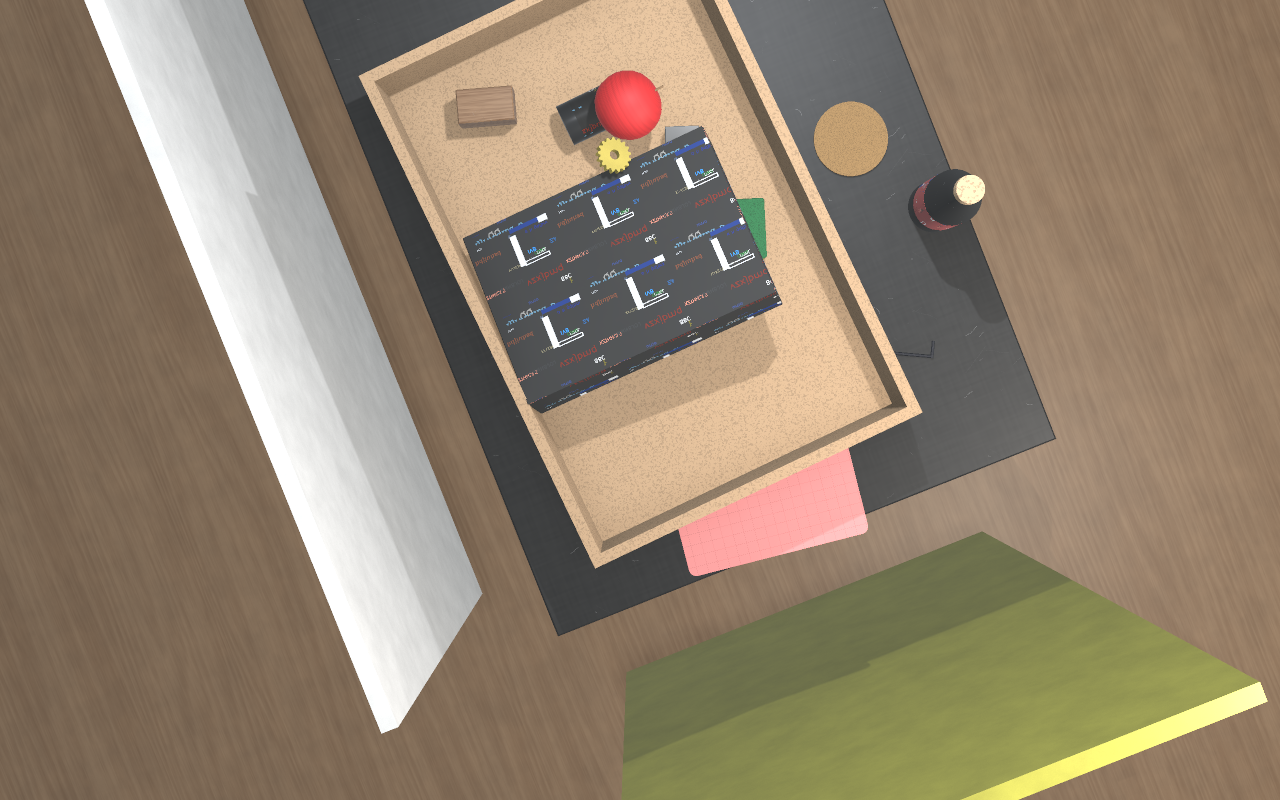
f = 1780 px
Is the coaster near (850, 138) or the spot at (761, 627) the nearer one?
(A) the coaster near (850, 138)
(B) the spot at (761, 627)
A
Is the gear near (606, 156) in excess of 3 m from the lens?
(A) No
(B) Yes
A
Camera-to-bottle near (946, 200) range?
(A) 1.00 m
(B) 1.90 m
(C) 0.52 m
B
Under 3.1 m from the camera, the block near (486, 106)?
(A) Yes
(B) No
A
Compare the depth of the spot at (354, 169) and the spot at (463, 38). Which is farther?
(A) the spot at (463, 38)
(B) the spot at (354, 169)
B
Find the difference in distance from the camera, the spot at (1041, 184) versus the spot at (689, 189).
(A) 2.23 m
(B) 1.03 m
B
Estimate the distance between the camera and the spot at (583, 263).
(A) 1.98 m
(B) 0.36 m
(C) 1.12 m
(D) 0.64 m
A
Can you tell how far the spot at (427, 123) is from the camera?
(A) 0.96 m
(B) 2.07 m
B
